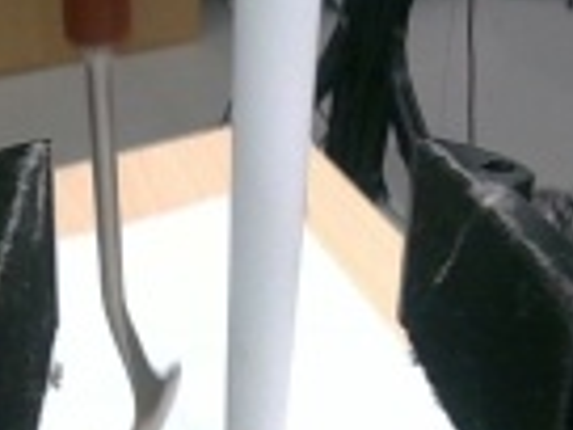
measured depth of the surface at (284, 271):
236 millimeters.
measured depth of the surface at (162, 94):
2009 millimeters.
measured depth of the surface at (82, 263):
599 millimeters.
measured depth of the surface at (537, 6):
2459 millimeters.
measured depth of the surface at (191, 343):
553 millimeters.
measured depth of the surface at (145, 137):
1882 millimeters.
